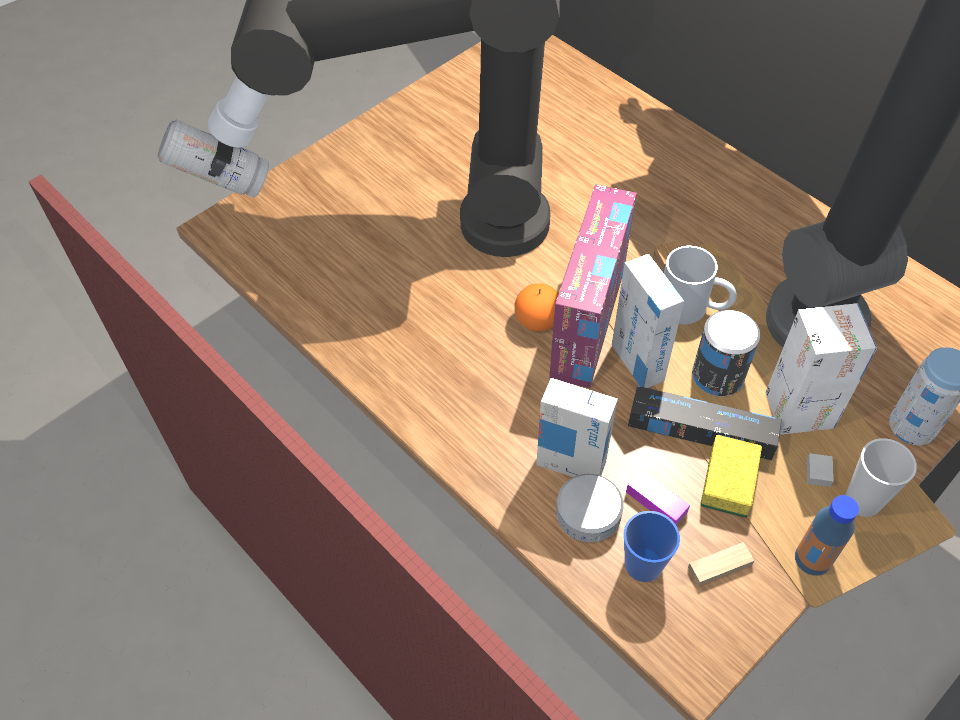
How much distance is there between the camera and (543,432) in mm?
1276

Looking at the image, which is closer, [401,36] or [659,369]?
[401,36]

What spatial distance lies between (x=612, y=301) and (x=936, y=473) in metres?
0.895

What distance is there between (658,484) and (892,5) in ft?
2.504

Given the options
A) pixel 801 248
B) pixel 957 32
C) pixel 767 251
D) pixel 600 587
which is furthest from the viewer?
pixel 767 251

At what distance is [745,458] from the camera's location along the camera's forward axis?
1.309 metres

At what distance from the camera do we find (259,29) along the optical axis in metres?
1.293

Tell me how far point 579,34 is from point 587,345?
0.873 metres

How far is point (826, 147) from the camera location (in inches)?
65.45

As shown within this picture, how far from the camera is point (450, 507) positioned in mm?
2078

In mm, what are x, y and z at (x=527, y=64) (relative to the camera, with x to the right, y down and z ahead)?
(62, -385, 1303)

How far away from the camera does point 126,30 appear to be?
3.011 meters

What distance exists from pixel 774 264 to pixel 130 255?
5.347 feet

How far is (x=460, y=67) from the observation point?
6.008 ft

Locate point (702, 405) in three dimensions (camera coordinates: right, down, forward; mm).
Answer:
(301, 62, 1354)

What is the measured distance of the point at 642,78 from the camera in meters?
1.897

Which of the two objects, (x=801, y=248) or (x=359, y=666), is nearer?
(x=801, y=248)
